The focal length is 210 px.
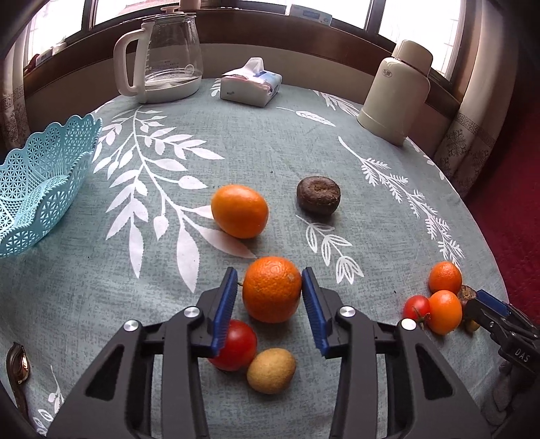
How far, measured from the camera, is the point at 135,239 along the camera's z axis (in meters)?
0.139

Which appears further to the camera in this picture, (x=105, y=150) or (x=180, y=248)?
(x=105, y=150)

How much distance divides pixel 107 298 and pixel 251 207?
0.405ft

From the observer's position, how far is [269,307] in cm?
10.2

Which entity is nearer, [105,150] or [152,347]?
[152,347]

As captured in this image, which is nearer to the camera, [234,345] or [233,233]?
[234,345]

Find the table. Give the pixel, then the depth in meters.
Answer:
[270, 141], 0.255 meters

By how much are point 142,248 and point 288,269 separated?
0.362ft

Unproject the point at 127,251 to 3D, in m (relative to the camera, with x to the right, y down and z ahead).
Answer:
(-0.108, 0.023, 0.132)

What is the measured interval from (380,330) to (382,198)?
20.1 cm

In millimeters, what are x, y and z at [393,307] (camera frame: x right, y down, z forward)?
(104, 71, 140)

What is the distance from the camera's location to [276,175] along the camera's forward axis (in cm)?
21.7

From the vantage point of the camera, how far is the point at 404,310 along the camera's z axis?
134mm

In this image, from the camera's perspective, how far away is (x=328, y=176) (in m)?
0.232

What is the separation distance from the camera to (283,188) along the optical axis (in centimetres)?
20.6

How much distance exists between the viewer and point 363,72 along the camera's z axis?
49.5cm

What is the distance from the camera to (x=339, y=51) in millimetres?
445

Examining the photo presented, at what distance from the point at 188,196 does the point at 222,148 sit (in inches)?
3.36
